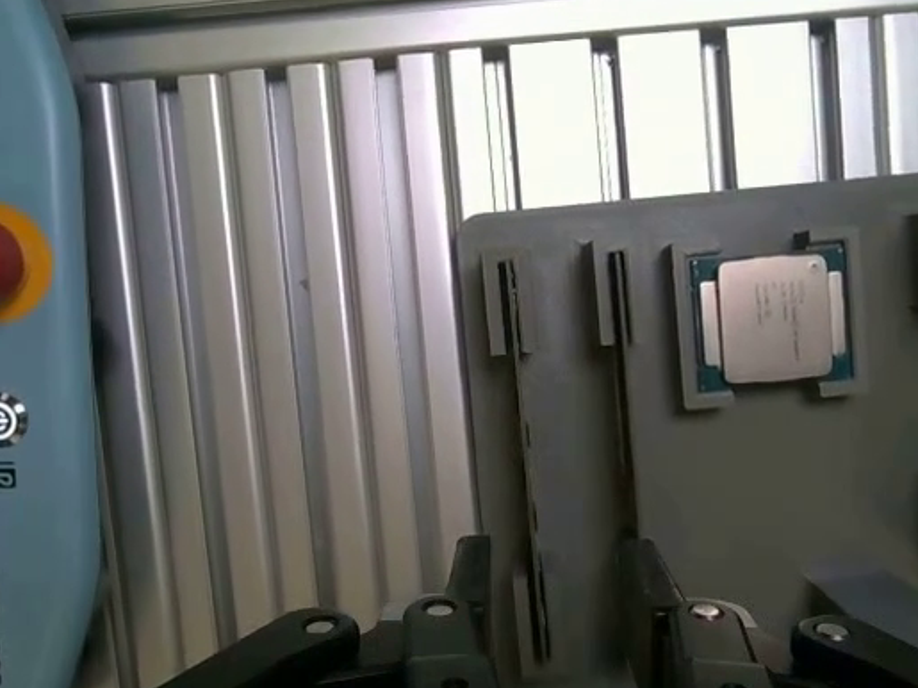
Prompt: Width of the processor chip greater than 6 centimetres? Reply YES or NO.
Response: NO

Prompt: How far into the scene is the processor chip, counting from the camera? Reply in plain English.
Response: The processor chip sits about 23.7 centimetres away.

